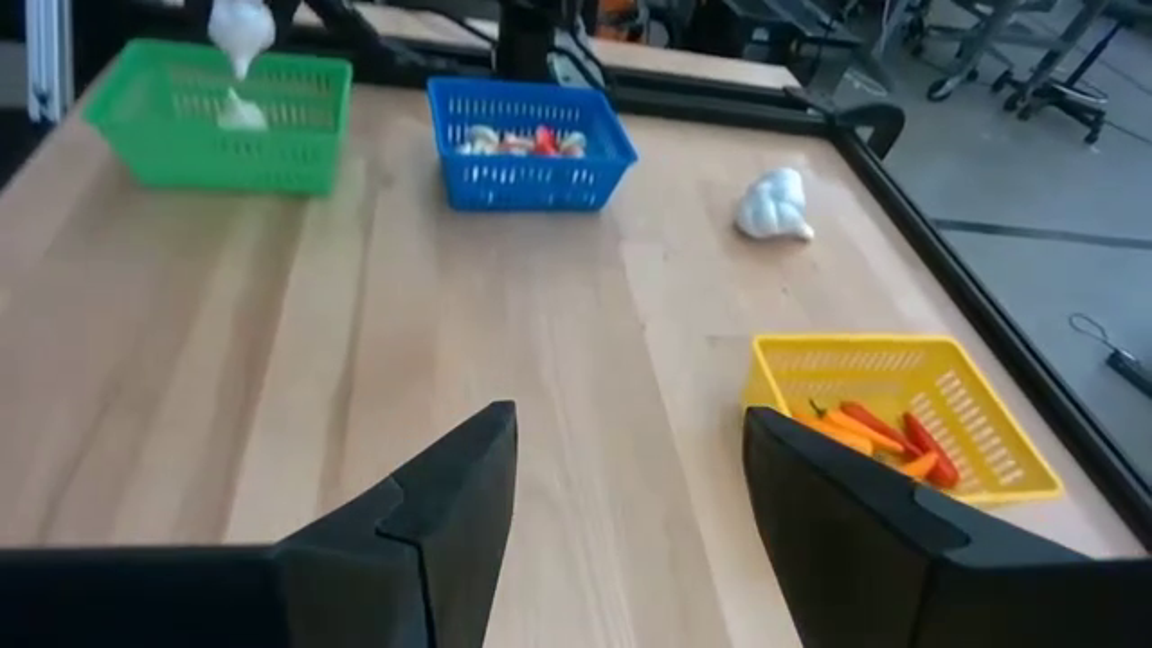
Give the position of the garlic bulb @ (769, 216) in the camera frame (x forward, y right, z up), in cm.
(48.4, 15.9, 9.2)
